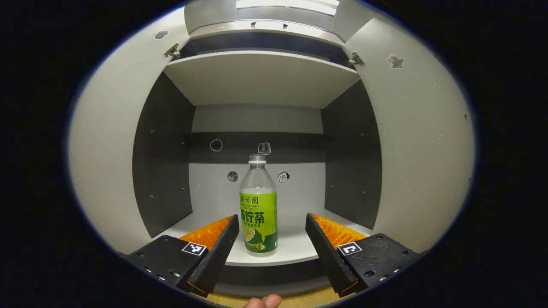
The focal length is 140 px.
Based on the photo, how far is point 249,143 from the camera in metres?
0.421

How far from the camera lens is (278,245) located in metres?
0.234

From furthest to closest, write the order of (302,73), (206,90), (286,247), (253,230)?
(206,90)
(302,73)
(286,247)
(253,230)

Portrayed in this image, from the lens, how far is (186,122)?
0.347 m

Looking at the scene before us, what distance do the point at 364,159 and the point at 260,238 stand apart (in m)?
0.283

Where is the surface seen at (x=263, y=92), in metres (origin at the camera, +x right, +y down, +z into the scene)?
(-0.040, -0.208, 0.357)

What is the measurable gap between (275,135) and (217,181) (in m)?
0.247

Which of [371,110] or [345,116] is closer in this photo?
[371,110]

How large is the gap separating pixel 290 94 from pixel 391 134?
301 mm

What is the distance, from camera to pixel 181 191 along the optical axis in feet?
1.053

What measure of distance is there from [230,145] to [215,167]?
92mm

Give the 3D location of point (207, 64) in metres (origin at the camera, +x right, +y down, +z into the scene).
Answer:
(-0.148, -0.222, 0.202)

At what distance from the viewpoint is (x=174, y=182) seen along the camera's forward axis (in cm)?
28.8

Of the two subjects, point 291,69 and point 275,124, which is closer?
point 291,69

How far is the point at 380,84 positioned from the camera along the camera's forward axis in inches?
7.00

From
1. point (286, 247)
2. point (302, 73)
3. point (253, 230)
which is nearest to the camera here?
point (253, 230)

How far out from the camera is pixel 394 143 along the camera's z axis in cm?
18.0

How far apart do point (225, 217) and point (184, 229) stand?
0.167 metres

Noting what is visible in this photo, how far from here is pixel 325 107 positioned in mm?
447

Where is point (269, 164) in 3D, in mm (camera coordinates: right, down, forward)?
(-23, 29, 431)

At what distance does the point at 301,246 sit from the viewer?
221mm

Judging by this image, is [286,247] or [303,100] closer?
[286,247]

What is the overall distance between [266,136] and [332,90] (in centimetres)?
26.0
